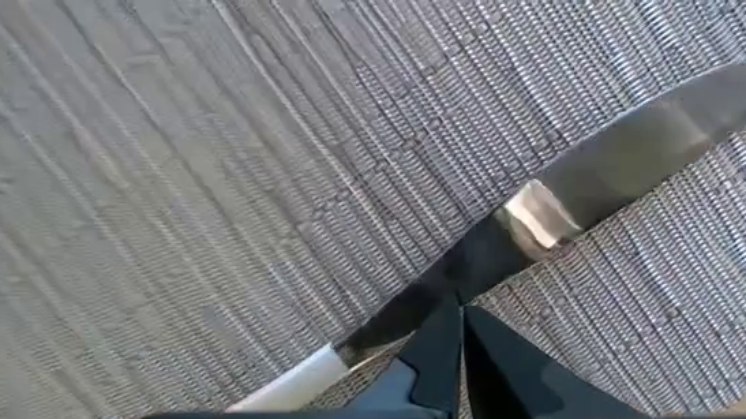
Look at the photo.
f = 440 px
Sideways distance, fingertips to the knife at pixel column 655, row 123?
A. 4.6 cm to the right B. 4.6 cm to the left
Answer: A
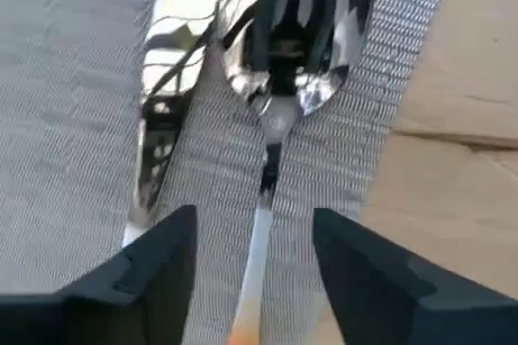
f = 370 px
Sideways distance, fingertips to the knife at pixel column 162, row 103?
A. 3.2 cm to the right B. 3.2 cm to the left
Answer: B
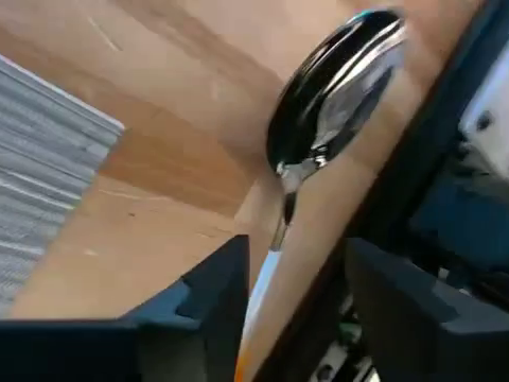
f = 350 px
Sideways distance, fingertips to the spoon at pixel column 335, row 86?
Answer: 1.1 cm to the right
